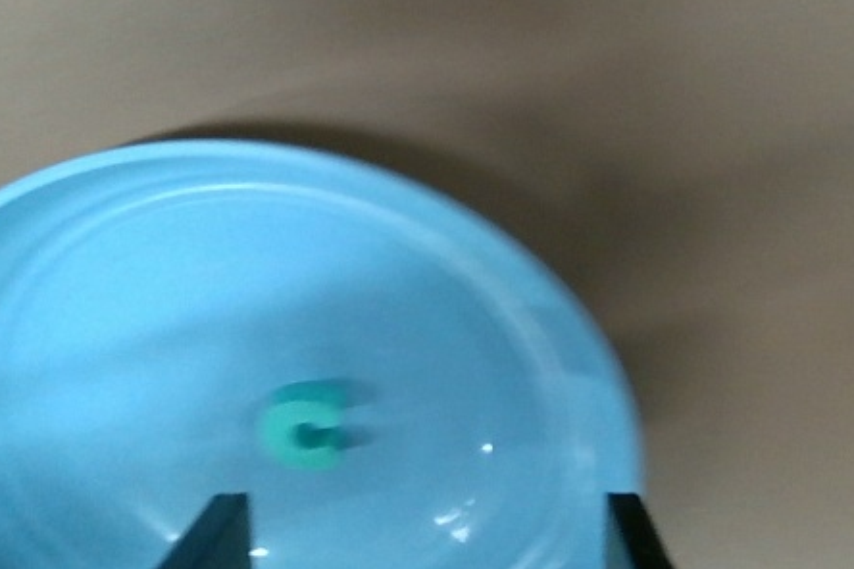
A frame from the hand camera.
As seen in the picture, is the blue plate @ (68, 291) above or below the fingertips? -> Above.
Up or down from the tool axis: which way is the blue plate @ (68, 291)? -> Up.
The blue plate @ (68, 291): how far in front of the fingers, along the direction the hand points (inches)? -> 1.0 inches.
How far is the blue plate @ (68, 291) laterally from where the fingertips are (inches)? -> Left 3.6 inches.
